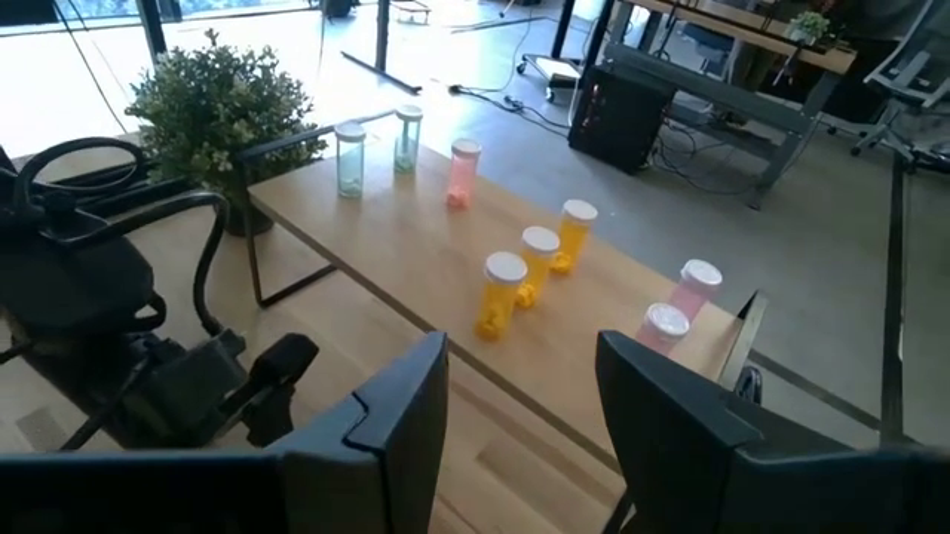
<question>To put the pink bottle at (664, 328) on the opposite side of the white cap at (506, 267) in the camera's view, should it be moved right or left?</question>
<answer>Left.</answer>
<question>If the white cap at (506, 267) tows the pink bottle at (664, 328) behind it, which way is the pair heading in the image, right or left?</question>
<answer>Left.</answer>
